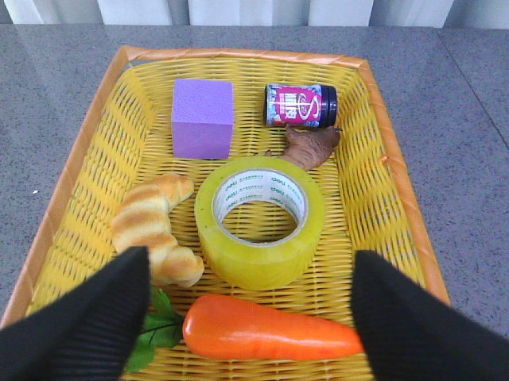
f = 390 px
longest extent of the small dark jar = 80 millimeters.
the small dark jar span across = 45 millimeters.
the purple block aperture needed = 60 millimeters.
closest between the small dark jar and the carrot = The carrot.
